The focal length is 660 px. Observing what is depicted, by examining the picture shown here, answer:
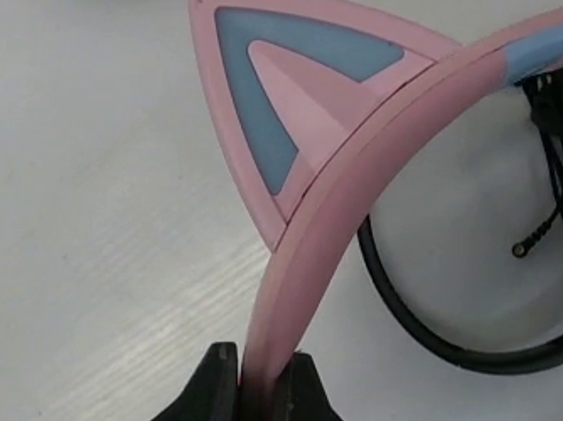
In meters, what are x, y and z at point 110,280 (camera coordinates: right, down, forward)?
(-0.094, 0.039, 0.363)

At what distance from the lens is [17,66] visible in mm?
376

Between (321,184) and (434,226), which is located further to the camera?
(434,226)

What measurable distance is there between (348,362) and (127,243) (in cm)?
13.6

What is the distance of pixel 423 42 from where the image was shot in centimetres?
12.8

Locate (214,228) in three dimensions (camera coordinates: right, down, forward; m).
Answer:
(-0.036, 0.010, 0.359)

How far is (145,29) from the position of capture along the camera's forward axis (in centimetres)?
37.0

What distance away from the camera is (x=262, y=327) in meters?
0.123

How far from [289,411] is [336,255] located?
3.6 centimetres

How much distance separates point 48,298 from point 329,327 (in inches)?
6.18

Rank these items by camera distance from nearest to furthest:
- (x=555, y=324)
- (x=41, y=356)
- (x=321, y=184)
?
1. (x=321, y=184)
2. (x=555, y=324)
3. (x=41, y=356)

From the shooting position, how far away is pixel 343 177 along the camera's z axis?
0.124 metres

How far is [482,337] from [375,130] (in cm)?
24.6

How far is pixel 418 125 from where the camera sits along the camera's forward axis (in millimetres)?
125

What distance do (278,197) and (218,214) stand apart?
23.4cm

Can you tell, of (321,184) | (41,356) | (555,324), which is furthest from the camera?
(41,356)

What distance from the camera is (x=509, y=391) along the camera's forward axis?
0.337 m

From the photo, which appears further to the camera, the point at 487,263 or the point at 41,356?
the point at 41,356

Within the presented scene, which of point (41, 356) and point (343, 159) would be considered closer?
point (343, 159)

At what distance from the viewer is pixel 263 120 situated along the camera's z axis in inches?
5.07

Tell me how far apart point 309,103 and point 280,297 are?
3.7cm

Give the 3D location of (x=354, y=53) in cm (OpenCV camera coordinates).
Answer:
(1.4, -2.9, 12.9)

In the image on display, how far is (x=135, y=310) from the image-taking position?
1.184 feet
